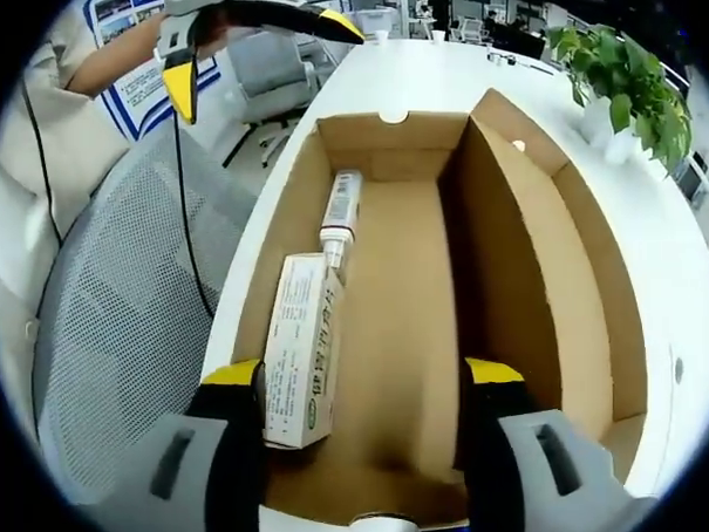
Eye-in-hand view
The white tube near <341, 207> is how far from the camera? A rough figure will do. 22 cm.
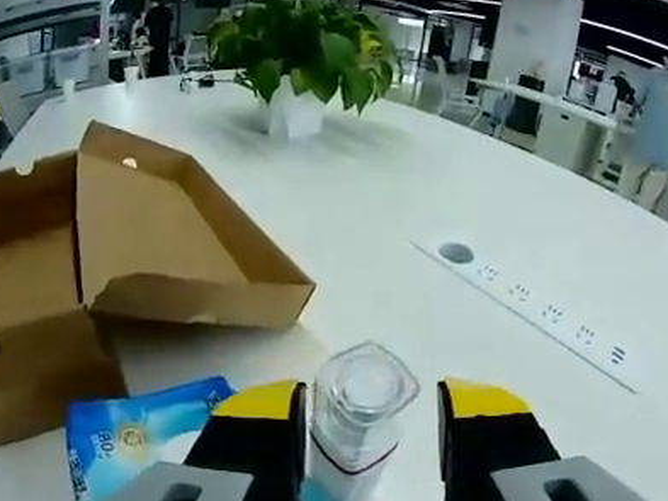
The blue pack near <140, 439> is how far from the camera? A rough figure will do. 14 cm.
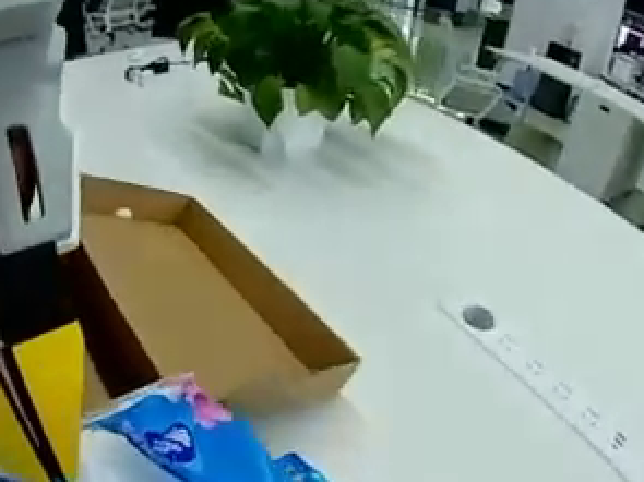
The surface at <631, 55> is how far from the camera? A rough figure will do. 429 cm.
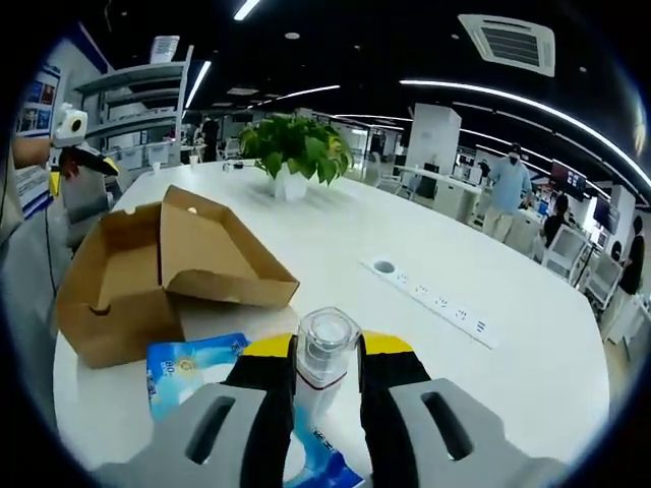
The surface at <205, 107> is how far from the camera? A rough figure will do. 503 cm.
